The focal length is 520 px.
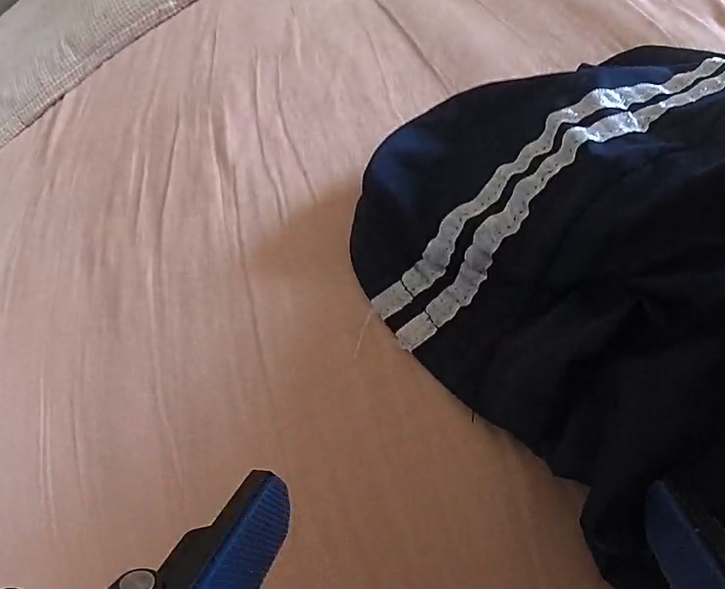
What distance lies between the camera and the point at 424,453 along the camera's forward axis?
7.90 inches

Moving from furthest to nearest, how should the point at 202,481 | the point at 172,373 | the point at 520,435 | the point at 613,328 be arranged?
the point at 172,373 → the point at 202,481 → the point at 520,435 → the point at 613,328

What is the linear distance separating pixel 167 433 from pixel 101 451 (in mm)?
52

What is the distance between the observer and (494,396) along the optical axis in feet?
0.62

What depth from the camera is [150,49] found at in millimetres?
448

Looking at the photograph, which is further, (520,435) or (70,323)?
(70,323)

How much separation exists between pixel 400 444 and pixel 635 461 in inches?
3.85

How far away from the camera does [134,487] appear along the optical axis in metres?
0.24

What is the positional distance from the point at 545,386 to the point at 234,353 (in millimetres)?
151

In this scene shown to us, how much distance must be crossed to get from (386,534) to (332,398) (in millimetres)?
63

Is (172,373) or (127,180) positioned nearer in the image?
(172,373)

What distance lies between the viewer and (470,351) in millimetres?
199

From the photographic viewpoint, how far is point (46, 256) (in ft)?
1.16

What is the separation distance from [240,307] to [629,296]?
0.607 ft

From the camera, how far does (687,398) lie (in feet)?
0.42

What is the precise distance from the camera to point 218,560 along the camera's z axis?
8.3 cm

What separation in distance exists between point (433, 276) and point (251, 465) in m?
0.12

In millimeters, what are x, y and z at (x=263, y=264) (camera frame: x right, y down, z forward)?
(-52, -16, 267)

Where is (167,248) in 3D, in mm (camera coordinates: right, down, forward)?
(-119, -29, 299)

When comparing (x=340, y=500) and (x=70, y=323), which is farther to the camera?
(x=70, y=323)

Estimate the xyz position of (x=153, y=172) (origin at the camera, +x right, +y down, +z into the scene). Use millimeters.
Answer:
(-151, -87, 341)

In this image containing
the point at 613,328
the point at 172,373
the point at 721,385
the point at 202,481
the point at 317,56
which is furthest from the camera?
the point at 317,56

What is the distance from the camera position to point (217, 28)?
41.5 centimetres
